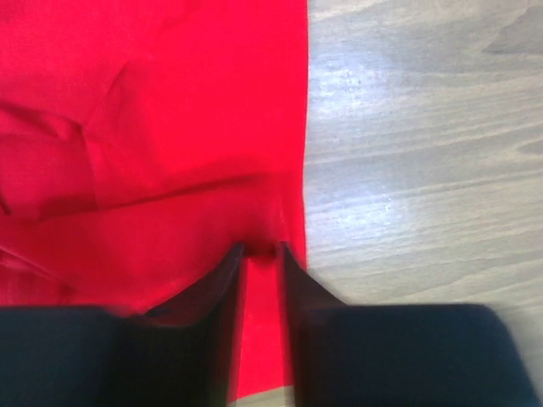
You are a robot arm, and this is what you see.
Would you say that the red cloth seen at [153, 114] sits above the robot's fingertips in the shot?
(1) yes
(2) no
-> 1
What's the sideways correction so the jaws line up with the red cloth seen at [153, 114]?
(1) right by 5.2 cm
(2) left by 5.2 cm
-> 2
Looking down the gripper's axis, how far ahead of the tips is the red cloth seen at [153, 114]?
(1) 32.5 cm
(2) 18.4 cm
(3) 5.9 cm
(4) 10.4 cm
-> 3
